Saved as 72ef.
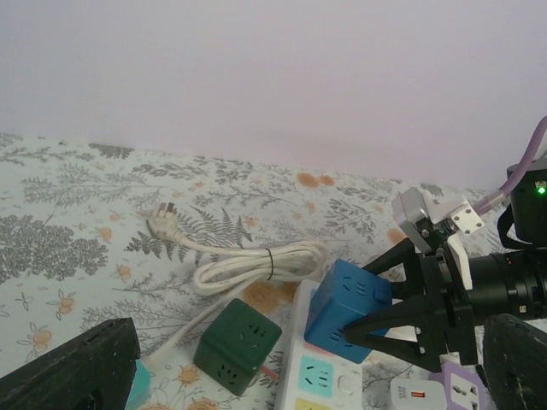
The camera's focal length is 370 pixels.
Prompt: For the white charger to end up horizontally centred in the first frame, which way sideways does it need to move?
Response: left

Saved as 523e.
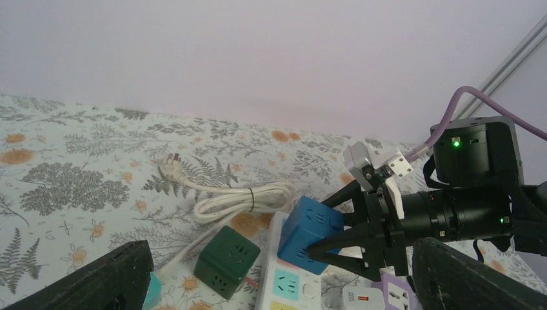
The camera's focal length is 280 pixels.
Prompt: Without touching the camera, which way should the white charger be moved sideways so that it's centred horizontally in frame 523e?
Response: left

